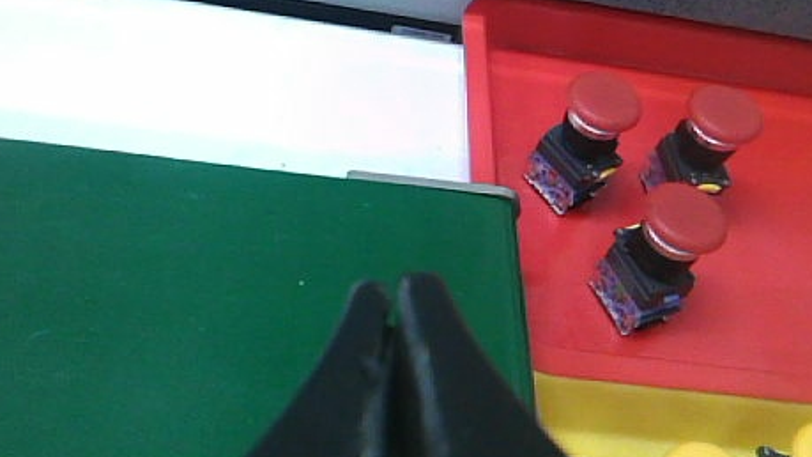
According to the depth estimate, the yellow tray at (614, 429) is 0.392m from the camera.
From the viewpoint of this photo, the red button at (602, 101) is 0.429m away.
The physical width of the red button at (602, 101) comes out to 0.037m.
